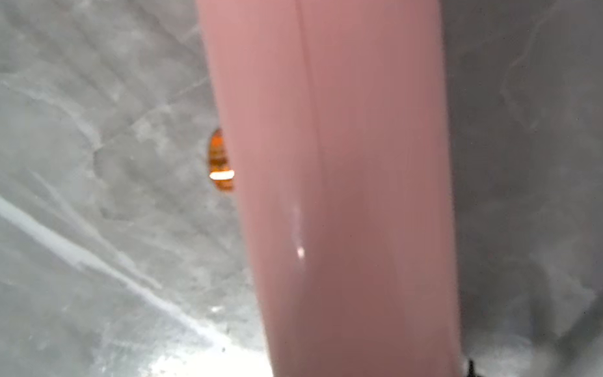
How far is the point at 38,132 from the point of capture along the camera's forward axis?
11.2 cm

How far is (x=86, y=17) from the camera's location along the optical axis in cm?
10.2

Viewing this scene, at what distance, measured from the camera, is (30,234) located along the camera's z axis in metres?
0.120

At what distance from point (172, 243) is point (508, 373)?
85mm

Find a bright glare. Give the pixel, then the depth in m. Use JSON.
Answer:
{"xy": [185, 370], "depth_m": 0.121}

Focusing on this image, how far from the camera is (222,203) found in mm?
106

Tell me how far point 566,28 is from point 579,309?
0.189ft

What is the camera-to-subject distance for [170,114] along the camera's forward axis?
0.339ft

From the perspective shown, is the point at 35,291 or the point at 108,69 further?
the point at 35,291

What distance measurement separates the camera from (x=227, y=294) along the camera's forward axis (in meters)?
0.112

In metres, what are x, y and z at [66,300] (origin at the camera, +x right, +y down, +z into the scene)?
(-0.058, 0.026, 0.123)

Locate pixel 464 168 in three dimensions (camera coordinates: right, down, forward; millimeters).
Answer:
(36, -4, 91)

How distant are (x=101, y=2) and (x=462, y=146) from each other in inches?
3.31

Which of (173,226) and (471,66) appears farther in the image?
(173,226)

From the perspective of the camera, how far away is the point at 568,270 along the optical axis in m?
0.091

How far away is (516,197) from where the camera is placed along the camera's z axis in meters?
0.090

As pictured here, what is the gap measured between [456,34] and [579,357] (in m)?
0.074
